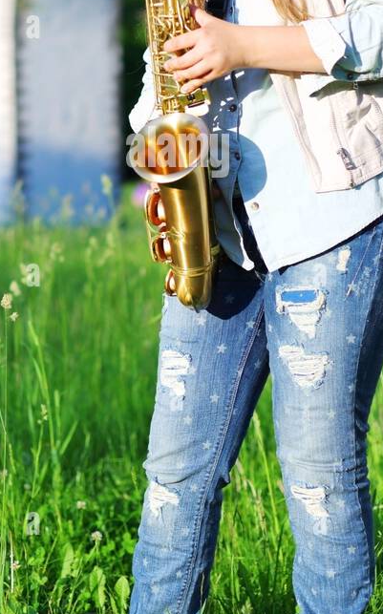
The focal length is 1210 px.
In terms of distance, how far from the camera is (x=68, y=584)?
282 cm

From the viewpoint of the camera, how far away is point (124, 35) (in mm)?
21754

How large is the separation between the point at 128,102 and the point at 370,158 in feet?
58.6

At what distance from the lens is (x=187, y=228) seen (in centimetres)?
218

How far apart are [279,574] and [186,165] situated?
1.06 m

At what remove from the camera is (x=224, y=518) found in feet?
9.75

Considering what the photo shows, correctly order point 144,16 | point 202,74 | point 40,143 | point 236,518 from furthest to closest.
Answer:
point 40,143 > point 236,518 > point 144,16 > point 202,74

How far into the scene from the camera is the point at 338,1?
2098 mm

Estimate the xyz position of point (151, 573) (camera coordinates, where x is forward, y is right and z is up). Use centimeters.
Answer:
(233, -8, -50)

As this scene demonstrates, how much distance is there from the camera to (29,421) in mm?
3366

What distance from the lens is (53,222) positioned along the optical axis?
6891 millimetres

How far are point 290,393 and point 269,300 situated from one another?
0.17 m

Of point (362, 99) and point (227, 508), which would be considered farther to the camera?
point (227, 508)

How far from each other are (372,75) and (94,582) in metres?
1.35

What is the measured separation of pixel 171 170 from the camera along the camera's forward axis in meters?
2.14

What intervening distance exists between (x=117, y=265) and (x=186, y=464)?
2600 mm

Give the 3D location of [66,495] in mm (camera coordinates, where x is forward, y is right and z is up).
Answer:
(3129, -318, -474)

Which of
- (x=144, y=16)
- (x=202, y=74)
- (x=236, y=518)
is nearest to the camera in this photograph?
(x=202, y=74)

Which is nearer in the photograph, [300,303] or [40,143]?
[300,303]

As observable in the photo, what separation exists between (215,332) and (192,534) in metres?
0.38

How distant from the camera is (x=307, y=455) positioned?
2102 millimetres

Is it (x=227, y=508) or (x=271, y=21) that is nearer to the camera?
(x=271, y=21)

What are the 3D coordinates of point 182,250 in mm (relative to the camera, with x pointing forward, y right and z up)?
(2179, -15, 102)
